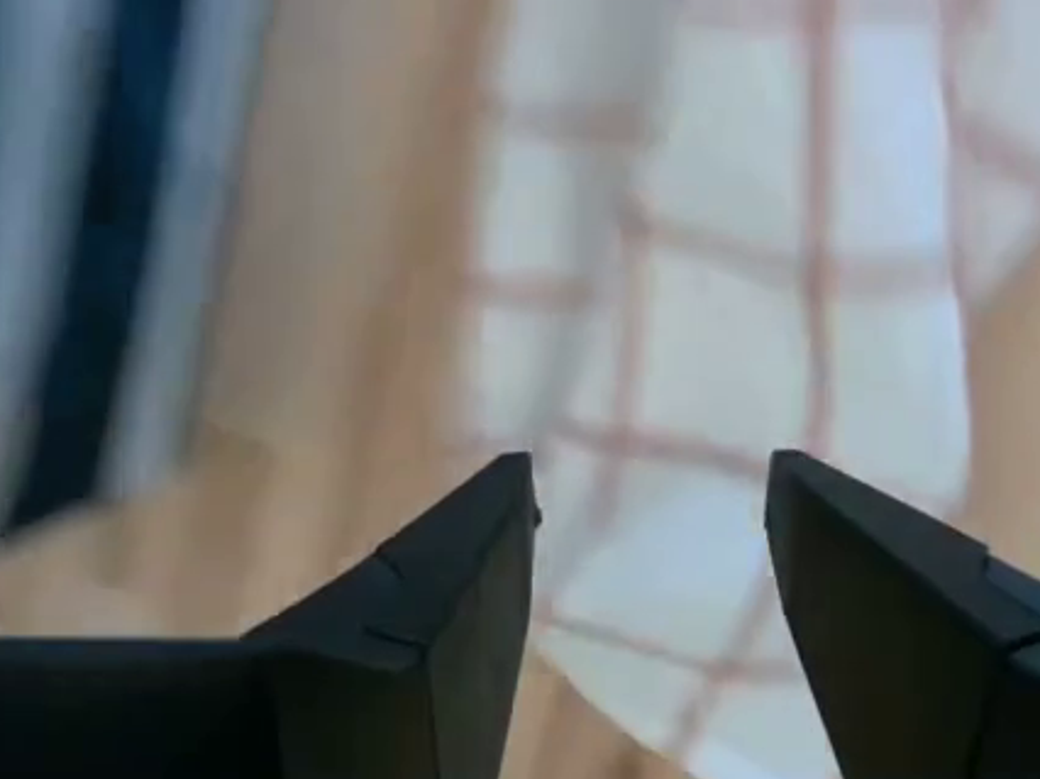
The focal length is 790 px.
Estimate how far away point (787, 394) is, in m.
0.240
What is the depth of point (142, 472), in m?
0.311
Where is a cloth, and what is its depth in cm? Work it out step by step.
Position in the image: (809, 96)
Endpoints: (491, 128), (966, 350)
Span in the image = sqrt((966 - 491)^2 + (350 - 128)^2) = 524 px
True span ≈ 16.8 cm
Depth = focal length * true span / span in the image = 790 * 16.8 / 524 = 25.3 cm
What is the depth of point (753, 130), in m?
0.247
